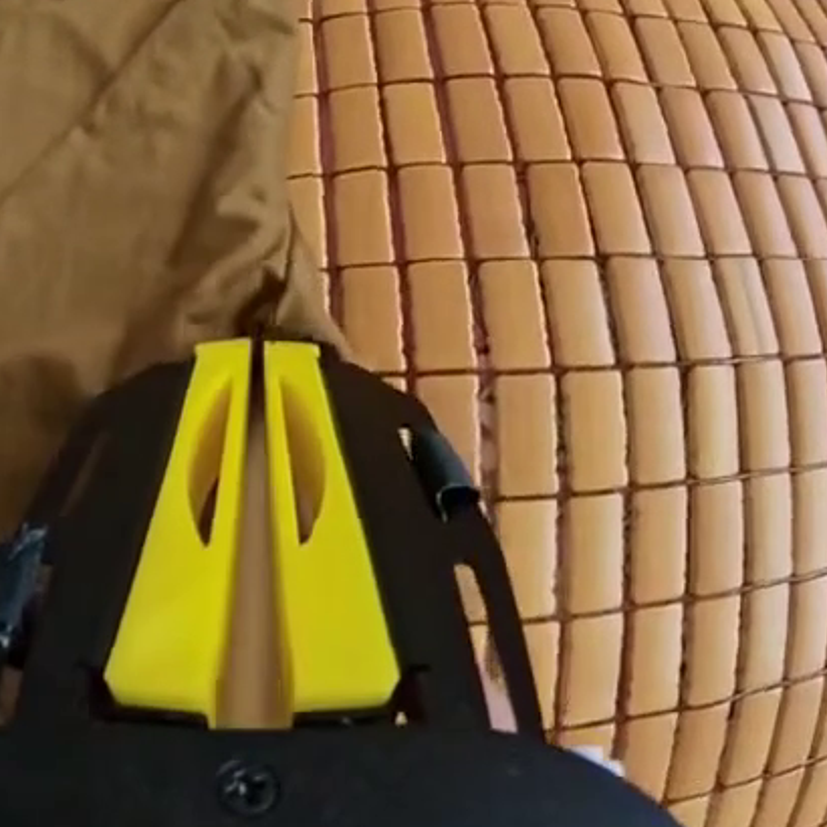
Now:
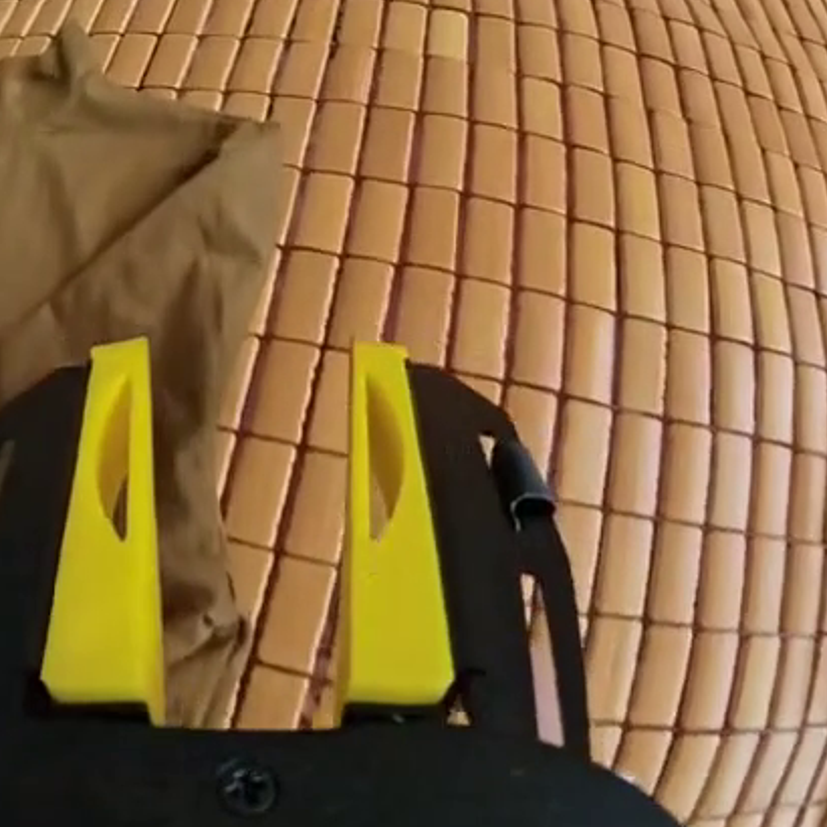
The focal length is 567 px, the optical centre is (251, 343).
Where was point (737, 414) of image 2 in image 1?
[759, 80]
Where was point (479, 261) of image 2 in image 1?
out of view
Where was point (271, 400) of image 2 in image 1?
[346, 133]
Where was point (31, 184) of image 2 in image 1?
[45, 45]
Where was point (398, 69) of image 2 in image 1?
out of view
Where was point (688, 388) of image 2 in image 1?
[710, 62]
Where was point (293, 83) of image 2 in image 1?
out of view
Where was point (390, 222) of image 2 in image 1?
out of view
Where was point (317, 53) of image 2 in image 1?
out of view
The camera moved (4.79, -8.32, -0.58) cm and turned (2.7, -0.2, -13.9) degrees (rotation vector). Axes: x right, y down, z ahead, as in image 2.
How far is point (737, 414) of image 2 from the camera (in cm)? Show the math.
Same point in image 1: (759, 80)
Lens distortion: too large to triangulate
Depth ≈ 19.0 cm
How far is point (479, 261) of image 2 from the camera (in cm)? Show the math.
Same point in image 1: out of view, so can't triangulate
Depth ≈ 22.8 cm
